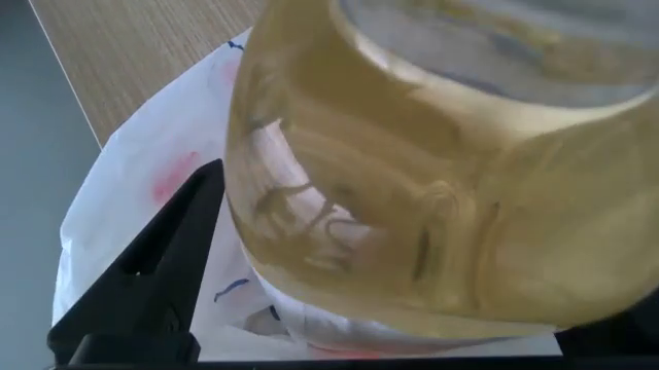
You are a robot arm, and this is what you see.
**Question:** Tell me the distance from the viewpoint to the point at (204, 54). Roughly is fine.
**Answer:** roughly 22 cm

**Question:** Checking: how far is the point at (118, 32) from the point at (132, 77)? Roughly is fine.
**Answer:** roughly 4 cm

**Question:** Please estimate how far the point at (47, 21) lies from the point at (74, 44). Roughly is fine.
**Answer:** roughly 3 cm

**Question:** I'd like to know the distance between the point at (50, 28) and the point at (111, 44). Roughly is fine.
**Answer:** roughly 5 cm

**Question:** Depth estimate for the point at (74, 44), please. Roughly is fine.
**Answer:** roughly 22 cm

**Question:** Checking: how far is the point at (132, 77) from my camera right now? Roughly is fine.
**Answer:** roughly 21 cm

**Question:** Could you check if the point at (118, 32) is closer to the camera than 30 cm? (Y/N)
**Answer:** Y

